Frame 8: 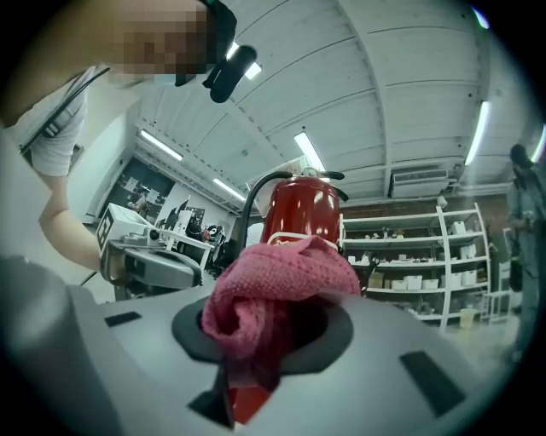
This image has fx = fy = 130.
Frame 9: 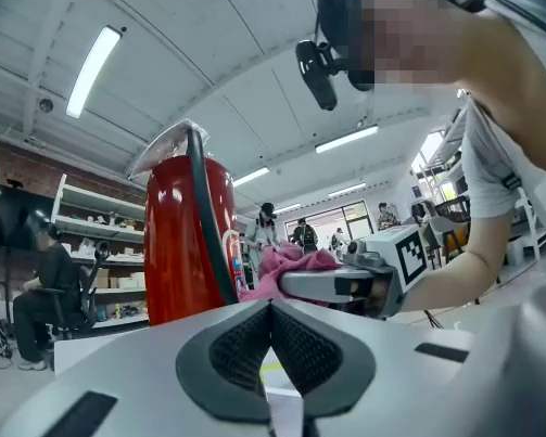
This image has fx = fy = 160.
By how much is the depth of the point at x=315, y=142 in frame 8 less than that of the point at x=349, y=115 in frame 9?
0.40m.
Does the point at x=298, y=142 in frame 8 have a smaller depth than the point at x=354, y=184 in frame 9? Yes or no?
Yes.
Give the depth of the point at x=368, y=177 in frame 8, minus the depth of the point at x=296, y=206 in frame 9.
-3.10m.
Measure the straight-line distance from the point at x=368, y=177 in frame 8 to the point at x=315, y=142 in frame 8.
About 1.54m.
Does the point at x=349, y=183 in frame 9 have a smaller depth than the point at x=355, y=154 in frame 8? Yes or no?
No.
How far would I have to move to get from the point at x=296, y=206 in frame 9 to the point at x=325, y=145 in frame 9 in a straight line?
About 2.98m.
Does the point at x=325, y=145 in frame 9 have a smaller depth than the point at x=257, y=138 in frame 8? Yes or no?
No.
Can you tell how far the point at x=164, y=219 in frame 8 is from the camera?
About 2.56m.
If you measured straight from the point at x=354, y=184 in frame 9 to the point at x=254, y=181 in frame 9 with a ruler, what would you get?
About 3.11m.
